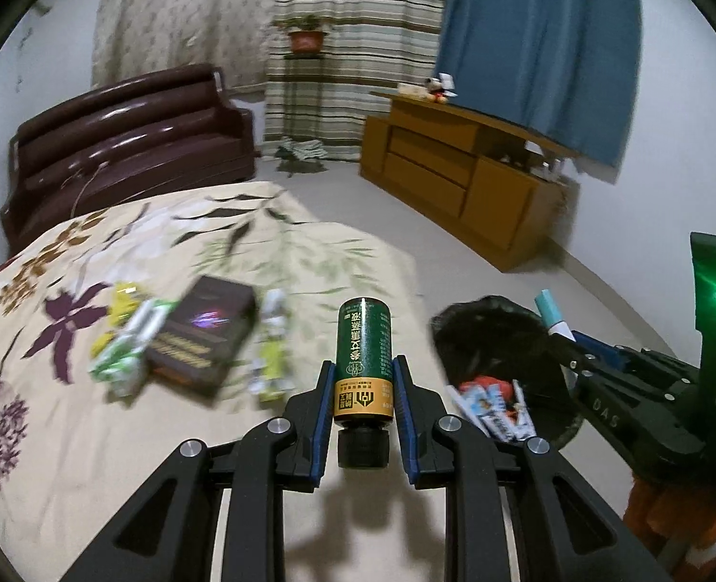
**Question:** Which one is more distant from the lens: the point at (116, 219) or the point at (330, 211)? Use a full sentence.
**Answer:** Out of the point at (116, 219) and the point at (330, 211), the one further from the camera is the point at (330, 211).

**Question:** Which sits further from the lens, the point at (433, 478) or the point at (229, 104)? Use a full sentence.
**Answer:** Looking at the point at (229, 104) and the point at (433, 478), the one further back is the point at (229, 104).

**Question:** Looking at this photo, what's the depth of the point at (352, 470)? Use a full sentence.
**Answer:** The point at (352, 470) appears at a camera distance of 0.137 metres.

**Question:** how far away is the point at (229, 104) from the point at (330, 211)
Reply in plain English.
**Answer:** Straight-line distance, the point at (330, 211) to the point at (229, 104): 1.275 metres.

